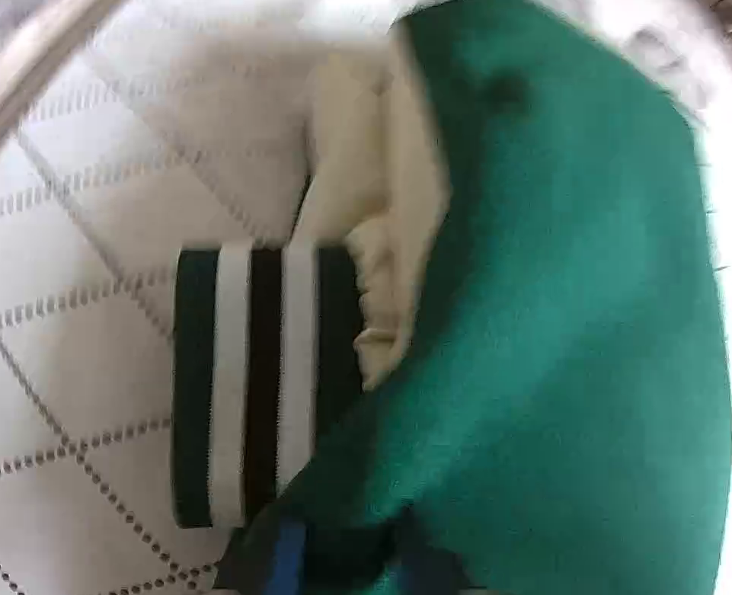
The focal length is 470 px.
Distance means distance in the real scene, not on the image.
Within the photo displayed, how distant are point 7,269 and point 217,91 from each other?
0.536 ft

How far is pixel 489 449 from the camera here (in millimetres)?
107

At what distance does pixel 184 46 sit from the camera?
0.277m

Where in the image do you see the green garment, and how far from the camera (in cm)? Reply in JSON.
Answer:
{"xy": [554, 343], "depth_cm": 11.1}

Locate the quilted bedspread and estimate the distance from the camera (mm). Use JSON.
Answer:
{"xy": [51, 358], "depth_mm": 185}

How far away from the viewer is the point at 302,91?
0.288 meters

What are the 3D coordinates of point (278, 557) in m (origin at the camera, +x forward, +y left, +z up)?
(0.076, 0.016, -0.047)

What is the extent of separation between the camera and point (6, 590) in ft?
0.446

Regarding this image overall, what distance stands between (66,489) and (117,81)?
24.4 centimetres

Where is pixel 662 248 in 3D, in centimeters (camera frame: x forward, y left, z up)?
(12.8, -9.3, 2.0)

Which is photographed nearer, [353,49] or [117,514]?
[117,514]

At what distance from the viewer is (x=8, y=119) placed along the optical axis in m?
0.218

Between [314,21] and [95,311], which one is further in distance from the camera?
[314,21]

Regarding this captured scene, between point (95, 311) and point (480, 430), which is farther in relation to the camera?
point (95, 311)

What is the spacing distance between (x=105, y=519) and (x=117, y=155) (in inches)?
7.59

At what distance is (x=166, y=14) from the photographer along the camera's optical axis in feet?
0.933

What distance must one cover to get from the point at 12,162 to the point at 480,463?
0.283 m

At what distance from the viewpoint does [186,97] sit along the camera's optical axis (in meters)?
0.261

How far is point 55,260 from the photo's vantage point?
20.1 cm
